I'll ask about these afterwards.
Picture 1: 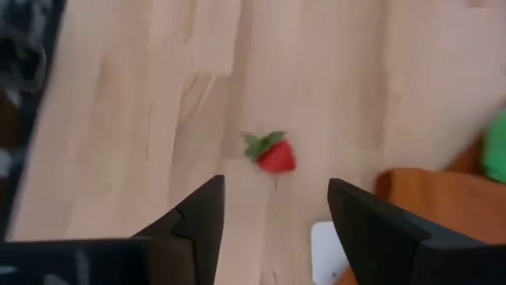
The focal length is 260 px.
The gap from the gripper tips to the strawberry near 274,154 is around 9 cm.
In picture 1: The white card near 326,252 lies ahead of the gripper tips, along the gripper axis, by 7 cm.
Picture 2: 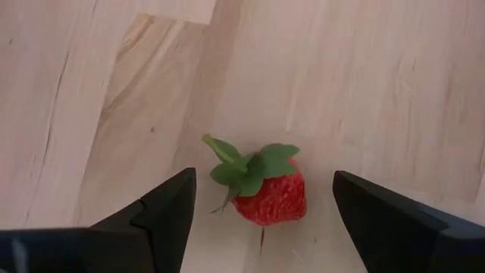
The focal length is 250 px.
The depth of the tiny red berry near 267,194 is 9 cm.
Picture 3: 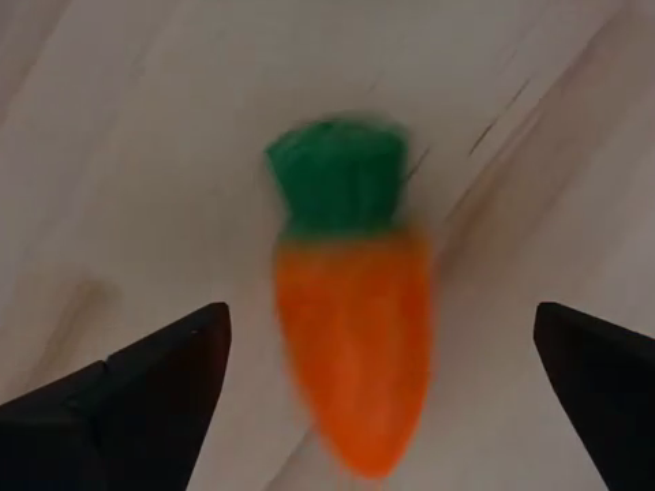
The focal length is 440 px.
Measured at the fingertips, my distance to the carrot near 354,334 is 1 cm.
